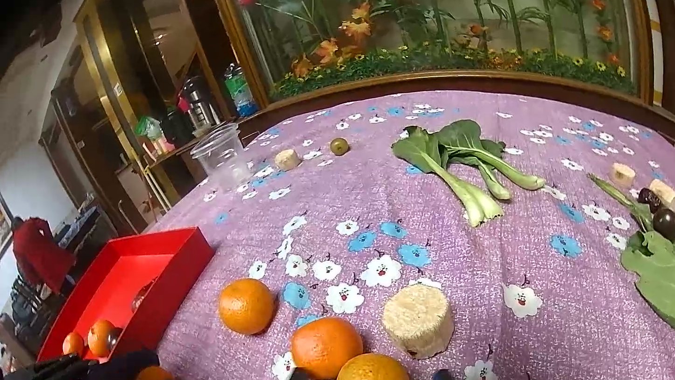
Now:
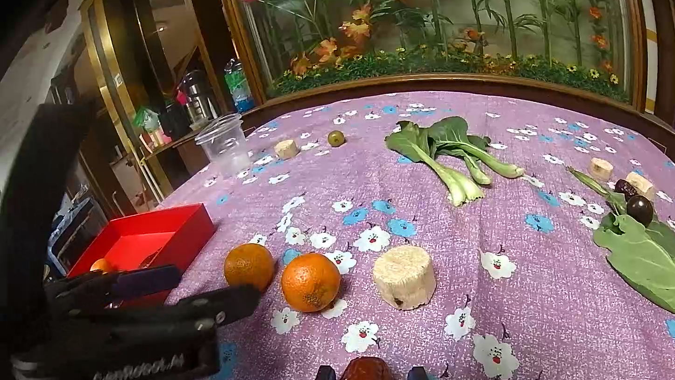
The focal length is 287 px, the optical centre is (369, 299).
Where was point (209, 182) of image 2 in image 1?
[209, 196]
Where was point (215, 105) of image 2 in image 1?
[217, 110]
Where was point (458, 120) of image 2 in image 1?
[470, 123]
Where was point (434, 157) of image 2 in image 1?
[446, 167]
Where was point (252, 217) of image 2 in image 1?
[251, 240]
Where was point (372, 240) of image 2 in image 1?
[381, 272]
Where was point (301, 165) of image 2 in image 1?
[303, 178]
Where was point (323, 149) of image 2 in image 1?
[326, 159]
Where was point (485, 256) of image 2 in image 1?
[508, 291]
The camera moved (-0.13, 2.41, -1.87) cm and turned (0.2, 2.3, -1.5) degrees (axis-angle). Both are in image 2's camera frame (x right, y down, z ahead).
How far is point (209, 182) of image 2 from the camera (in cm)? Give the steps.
In image 1: (209, 196)
Lens distortion: too large to triangulate
Depth ≈ 37.5 cm
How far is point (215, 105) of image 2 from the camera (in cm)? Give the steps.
In image 1: (217, 110)
Lens distortion: too large to triangulate
Depth ≈ 121.7 cm
